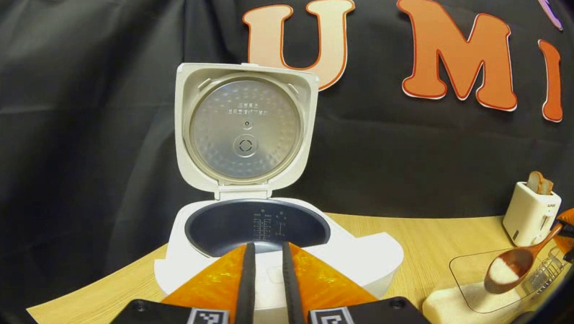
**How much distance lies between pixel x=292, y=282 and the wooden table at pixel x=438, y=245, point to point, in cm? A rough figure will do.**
56

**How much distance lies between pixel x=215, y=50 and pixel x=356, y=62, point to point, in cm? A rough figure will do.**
51

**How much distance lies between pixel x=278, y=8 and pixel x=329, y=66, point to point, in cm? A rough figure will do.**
27

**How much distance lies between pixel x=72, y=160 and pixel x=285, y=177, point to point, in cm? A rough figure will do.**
56

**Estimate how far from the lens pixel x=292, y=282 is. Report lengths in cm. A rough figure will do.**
10

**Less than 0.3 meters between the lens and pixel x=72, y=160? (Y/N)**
N

